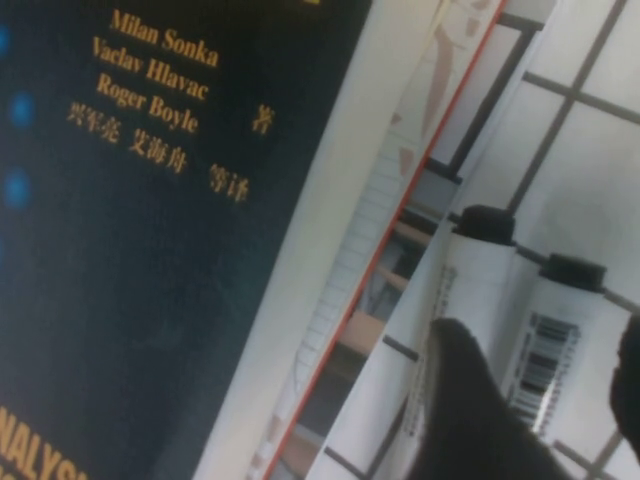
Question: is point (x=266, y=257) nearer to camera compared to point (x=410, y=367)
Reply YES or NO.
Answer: YES

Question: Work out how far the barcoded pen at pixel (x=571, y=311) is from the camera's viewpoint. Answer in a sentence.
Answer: I'd say 5.7 in.

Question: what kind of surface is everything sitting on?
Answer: a white surface with black grid lines

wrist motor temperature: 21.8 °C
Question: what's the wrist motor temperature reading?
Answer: the wrist motor is at 21.8 °C.

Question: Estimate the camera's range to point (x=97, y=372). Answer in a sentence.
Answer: The depth is 5.6 in.

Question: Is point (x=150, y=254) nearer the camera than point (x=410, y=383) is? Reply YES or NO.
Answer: YES

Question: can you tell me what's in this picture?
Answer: a dark-covered book with gold lettering lies on top of another printed item, next to two white cylinders with black ends, with dark gripper fingers in front.

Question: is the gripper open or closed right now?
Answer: it looks open

